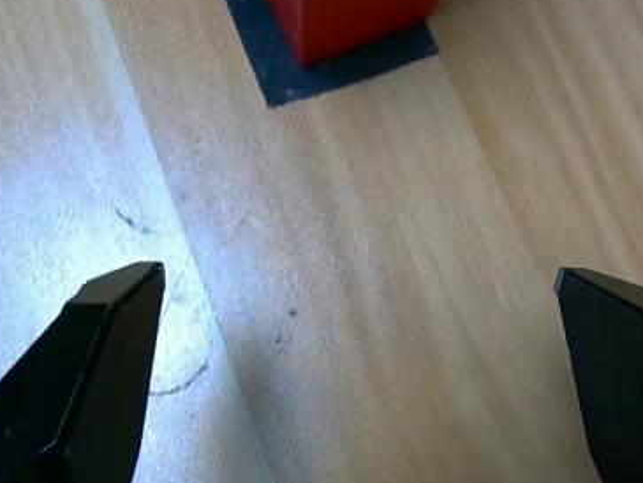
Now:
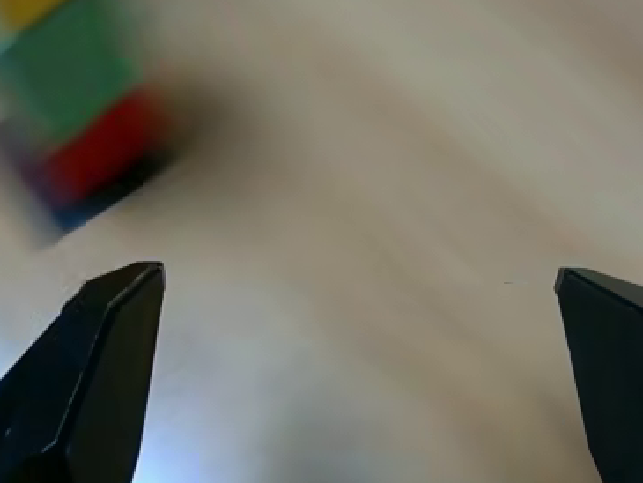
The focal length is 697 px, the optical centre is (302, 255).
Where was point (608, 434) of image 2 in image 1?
on the gripper
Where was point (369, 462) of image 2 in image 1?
[545, 471]
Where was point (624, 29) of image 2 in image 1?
out of view
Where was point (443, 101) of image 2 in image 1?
out of view
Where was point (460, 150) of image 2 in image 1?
out of view
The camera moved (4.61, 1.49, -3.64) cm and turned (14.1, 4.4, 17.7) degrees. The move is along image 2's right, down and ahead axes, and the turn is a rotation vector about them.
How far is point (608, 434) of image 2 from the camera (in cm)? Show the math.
Match in image 1: it moves with the camera, so can't triangulate
Depth ≈ 10.9 cm
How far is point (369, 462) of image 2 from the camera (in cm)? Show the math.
Match in image 1: (545, 471)
Lens distortion: small
With the camera's turn undone = (545, 471) rotated by (-14.1, -4.4, -17.7) degrees = (593, 580)
Disparity in x = 593 − 369 = 224 px
Pixels from centre = 593 − 302 = 291 px
Depth = (focal length × move right − pixels from centre × move ahead) ÷ disparity = (697 × 4.61 − 291 × (-3.64)) ÷ 224 = (3213.17 − (-1059.24)) ÷ 224 = 4272.41 ÷ 224 = 19.1 cm
